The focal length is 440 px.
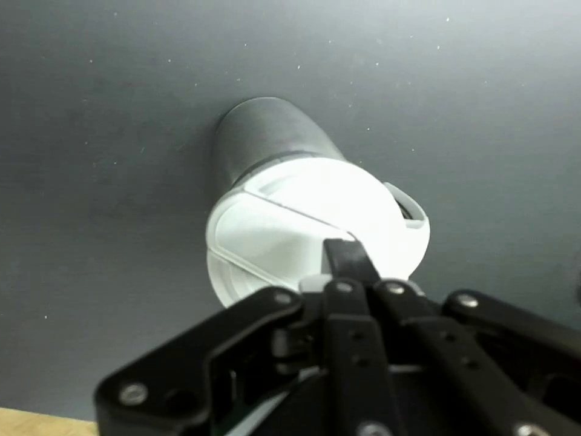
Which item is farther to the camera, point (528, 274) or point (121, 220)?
point (528, 274)

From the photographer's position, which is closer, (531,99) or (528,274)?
(531,99)

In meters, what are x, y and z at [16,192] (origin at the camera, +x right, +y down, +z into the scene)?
(-0.253, -0.024, 0.397)

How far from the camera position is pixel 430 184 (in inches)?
17.84

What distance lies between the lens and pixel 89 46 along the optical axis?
36.4 centimetres

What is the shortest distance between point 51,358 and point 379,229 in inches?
16.76

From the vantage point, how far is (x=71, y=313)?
44.7 cm

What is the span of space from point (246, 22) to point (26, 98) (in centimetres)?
20.0

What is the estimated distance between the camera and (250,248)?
0.607 feet

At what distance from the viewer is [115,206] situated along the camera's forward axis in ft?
1.362

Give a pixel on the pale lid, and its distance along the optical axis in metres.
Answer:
[268, 235], 0.183 metres

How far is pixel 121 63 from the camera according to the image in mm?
373

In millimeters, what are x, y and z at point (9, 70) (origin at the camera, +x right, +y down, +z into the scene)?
(-236, -124, 362)

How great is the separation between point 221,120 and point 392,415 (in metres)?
0.358

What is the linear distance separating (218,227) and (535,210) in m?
0.413

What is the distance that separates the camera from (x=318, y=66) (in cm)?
39.8

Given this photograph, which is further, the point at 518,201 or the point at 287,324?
the point at 518,201

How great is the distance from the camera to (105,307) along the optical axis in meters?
0.450
